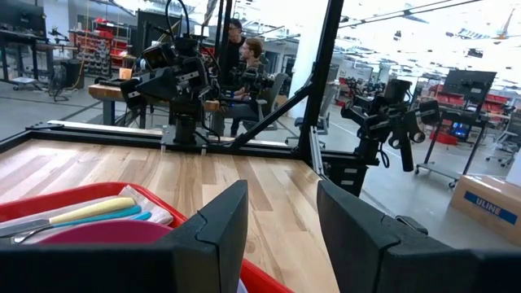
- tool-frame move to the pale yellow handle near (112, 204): 24.3 cm to the left, then 16.5 cm down, then 25.7 cm forward
